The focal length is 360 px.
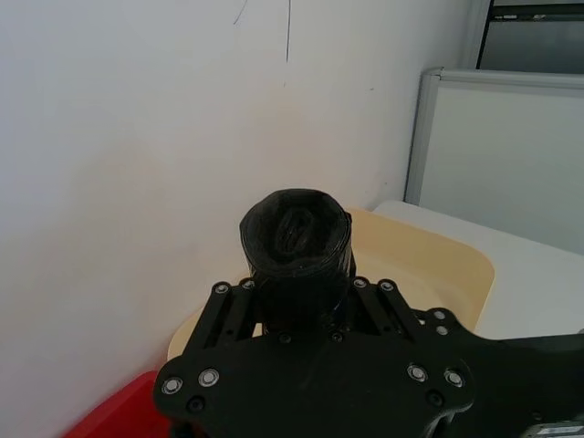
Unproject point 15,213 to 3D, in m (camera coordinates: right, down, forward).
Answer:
(-0.164, 0.000, 0.211)

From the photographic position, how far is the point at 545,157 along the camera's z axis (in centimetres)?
66.2

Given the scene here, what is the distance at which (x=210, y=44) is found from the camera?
0.921ft

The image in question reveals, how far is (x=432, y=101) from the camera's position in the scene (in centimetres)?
71.1

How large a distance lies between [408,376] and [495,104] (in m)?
0.70

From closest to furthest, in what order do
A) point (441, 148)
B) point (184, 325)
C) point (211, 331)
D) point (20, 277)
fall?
point (211, 331)
point (20, 277)
point (184, 325)
point (441, 148)

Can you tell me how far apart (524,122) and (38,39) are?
729 millimetres

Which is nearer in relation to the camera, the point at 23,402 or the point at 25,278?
the point at 25,278

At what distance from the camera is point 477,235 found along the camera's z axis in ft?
1.95

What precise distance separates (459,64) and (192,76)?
83.3 cm

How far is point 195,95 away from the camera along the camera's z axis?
28.6cm

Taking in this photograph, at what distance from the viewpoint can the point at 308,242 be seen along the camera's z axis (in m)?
0.14

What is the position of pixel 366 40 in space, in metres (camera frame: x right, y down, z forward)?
(0.097, -0.231, 0.478)

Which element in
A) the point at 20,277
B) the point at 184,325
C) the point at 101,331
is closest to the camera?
the point at 20,277

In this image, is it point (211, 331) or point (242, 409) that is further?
point (211, 331)

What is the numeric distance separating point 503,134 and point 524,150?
0.158 feet

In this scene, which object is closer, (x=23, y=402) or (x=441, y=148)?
(x=23, y=402)

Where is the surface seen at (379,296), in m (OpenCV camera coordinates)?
(0.036, 0.035, 0.152)

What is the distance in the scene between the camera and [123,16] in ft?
0.73

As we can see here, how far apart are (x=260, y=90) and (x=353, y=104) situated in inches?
7.99

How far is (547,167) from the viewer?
66.8cm

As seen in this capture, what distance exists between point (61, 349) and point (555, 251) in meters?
0.65

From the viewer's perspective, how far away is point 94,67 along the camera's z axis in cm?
21.8
